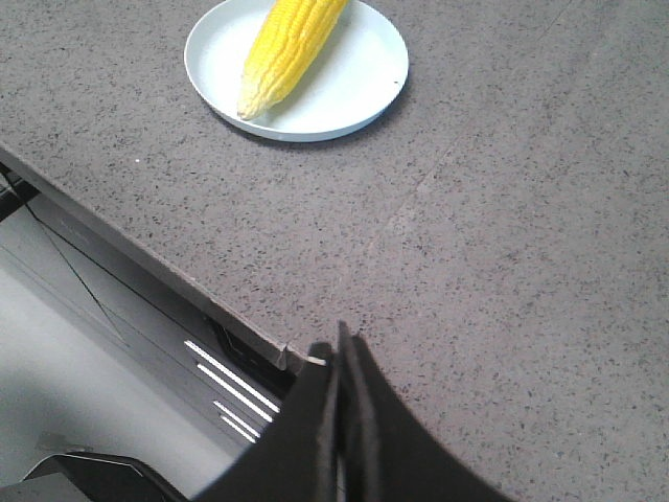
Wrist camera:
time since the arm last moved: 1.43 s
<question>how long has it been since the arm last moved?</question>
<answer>it's been 1.43 s since the arm last moved.</answer>
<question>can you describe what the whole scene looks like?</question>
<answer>a yellow ear of corn sits on a round white plate near the top, on a speckled grey-brown surface. the edge of that surface runs diagonally, with a smooth grey area below it. a dark, blurry gripper pokes in from the bottom.</answer>
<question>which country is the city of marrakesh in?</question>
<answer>morocco</answer>
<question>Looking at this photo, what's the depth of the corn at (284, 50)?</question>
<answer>approx. 15.3 inches</answer>
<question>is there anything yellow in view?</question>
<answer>yes, there is</answer>
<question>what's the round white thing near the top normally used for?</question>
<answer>serving or holding food</answer>
